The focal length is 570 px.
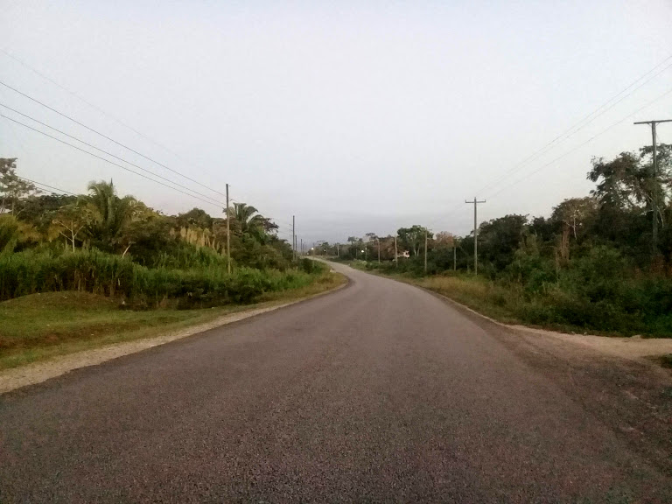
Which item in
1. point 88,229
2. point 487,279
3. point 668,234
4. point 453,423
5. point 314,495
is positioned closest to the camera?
point 314,495

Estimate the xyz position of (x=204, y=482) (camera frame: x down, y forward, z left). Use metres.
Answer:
(1.83, 4.51, 1.05)

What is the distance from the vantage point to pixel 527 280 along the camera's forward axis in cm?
2978

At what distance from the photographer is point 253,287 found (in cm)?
3134

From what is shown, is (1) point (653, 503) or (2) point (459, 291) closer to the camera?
(1) point (653, 503)

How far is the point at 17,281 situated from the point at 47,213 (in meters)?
20.2

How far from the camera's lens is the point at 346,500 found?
4230 mm

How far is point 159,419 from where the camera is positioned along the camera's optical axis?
6.27 metres

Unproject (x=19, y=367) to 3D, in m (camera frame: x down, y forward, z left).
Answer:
(1.97, 9.71, 5.42)

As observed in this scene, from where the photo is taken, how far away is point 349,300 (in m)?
30.6

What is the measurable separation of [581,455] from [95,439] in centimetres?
466

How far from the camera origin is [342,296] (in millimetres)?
35719

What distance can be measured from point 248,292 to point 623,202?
74.1 ft

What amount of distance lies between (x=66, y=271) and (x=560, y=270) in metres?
21.7

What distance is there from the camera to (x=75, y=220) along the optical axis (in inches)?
1366

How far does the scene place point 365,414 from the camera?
668 cm

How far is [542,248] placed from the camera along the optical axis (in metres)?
44.3

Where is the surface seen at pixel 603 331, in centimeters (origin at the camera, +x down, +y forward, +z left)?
(222, 1586, -748)

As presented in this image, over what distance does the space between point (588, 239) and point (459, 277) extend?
16.6 meters

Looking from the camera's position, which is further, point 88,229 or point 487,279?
point 487,279

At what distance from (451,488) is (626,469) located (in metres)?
1.75

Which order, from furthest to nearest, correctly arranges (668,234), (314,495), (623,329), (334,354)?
(668,234) > (623,329) > (334,354) > (314,495)
